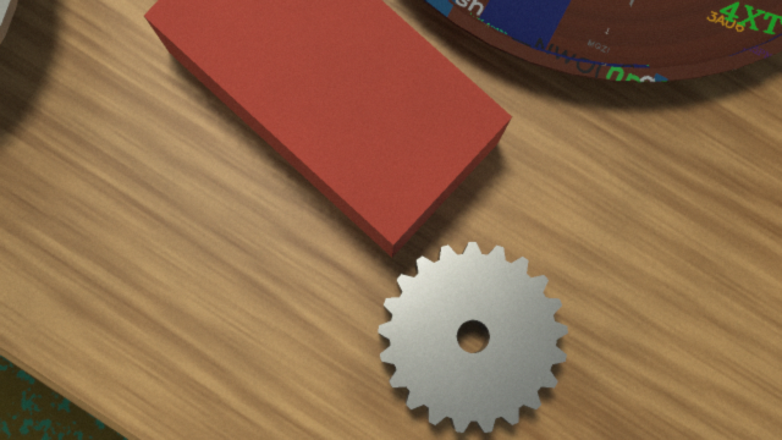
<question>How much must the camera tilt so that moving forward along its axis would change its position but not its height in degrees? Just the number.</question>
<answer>82</answer>
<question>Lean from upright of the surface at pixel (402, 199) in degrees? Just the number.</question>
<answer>90</answer>
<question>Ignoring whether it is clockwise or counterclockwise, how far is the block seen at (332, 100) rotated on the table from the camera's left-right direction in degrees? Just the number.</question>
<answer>43</answer>
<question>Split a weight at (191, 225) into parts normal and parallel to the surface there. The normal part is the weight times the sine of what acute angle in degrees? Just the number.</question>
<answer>90</answer>
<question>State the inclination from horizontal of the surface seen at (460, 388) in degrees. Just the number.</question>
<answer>0</answer>
